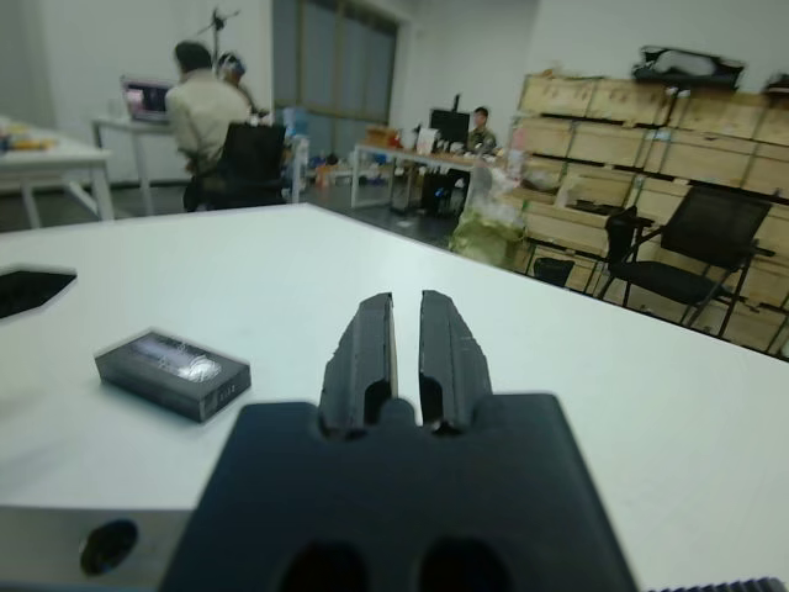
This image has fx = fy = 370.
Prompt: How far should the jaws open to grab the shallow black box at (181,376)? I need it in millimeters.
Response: 58 mm.

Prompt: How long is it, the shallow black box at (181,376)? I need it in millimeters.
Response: 115 mm.

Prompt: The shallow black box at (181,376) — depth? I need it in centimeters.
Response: 29.2 cm.

